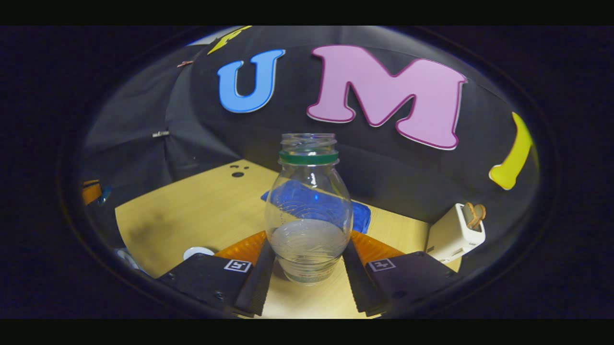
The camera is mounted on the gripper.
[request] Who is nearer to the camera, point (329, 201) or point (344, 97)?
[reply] point (329, 201)
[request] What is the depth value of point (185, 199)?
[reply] 16.0 inches
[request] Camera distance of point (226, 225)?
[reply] 13.5 inches
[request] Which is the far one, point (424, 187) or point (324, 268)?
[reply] point (424, 187)
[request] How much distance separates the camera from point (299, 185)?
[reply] 3.6 inches
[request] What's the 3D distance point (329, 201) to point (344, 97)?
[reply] 13.7 inches
